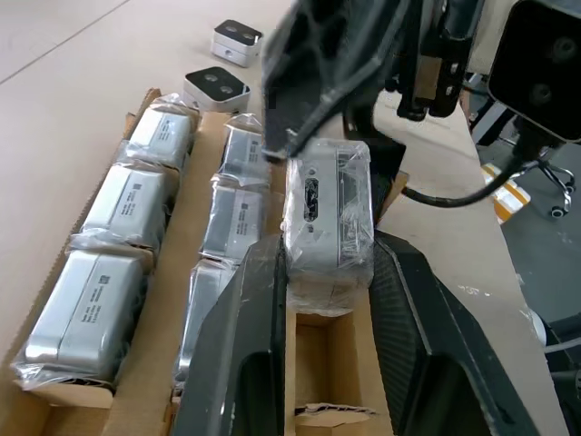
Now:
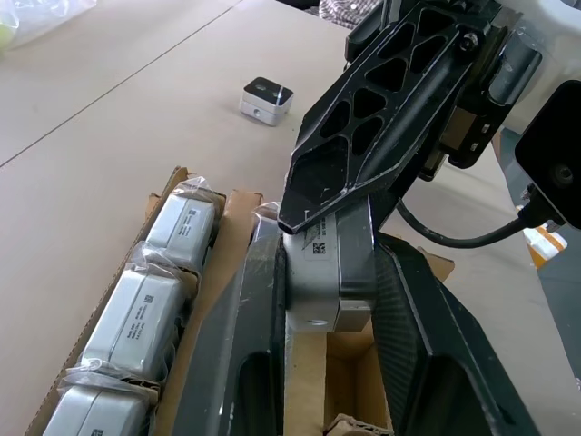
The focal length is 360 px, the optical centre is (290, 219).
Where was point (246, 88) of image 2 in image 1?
[216, 29]
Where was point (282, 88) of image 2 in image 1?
[253, 30]
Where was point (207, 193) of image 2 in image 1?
[182, 108]
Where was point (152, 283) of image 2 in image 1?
[139, 175]
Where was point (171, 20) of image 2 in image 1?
out of view
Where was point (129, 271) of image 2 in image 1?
[116, 166]
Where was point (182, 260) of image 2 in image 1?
[164, 159]
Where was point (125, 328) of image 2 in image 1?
[117, 206]
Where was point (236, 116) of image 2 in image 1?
[208, 58]
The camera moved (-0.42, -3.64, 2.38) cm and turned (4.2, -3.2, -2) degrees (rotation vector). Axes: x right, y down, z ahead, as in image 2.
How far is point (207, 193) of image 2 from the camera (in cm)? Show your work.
Same point in image 1: (182, 108)
Lens distortion: small
Without the rotation = (182, 108) rotated by (-4.2, 3.2, 2) degrees = (209, 134)
Disparity in y = 134 − 193 = -59 px
Pixels from centre = 134 − 219 = -85 px
Depth = (focal length × move down − pixels from centre × move ahead) / disparity = (360 × (-3.64) − (-85) × 2.38) / (-59) = (-1310.4 − (-202.3)) / (-59) = -1108.1 / (-59) = 18.8 cm
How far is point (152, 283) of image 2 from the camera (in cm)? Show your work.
Same point in image 1: (139, 175)
Lens distortion: small
Without the rotation = (139, 175) rotated by (-4.2, 3.2, 2) degrees = (164, 198)
Disparity in y = 198 − 283 = -85 px
Pixels from centre = 198 − 219 = -21 px
Depth = (focal length × move down − pixels from centre × move ahead) / disparity = (360 × (-3.64) − (-21) × 2.38) / (-85) = (-1310.4 − (-49.98)) / (-85) = -1260.42 / (-85) = 14.8 cm
